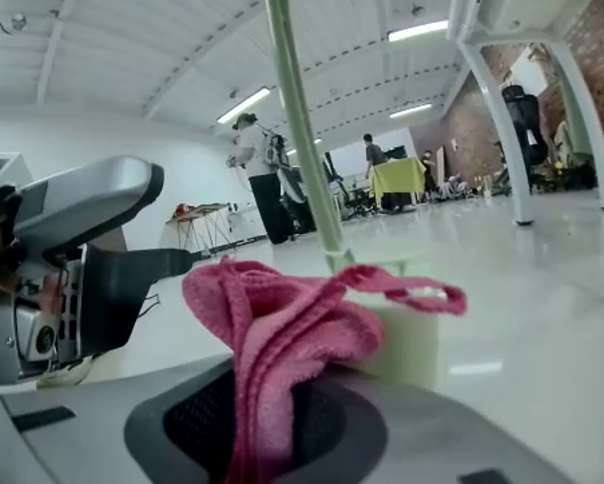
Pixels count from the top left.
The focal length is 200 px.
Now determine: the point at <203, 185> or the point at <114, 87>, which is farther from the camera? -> the point at <203, 185>
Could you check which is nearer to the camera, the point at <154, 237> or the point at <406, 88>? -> the point at <154, 237>
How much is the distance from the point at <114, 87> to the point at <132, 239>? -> 7.9 feet
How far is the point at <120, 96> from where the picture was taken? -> 6.6 feet
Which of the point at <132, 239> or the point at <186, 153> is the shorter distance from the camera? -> the point at <132, 239>
